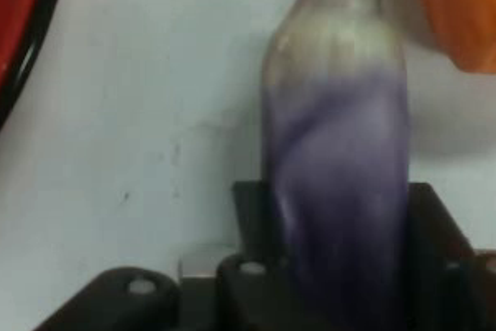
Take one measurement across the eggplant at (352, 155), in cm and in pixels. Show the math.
Real span ≈ 2.4 cm
Edge pixels: (263, 160), (407, 153)
Span in the image = √((407 - 263)² + (160 - 153)²) = 144 px
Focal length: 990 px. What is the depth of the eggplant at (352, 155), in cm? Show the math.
Distance from the camera = focal length × real span / span in the image = 990 × 2.4 / 144 = 16.5 cm
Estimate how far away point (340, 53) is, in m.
0.166
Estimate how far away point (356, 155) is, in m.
0.164
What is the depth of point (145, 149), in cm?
22.1
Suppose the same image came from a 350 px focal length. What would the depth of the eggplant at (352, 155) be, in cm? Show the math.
Distance from the camera = focal length × real span / span in the image = 350 × 2.4 / 144 = 5.8 cm
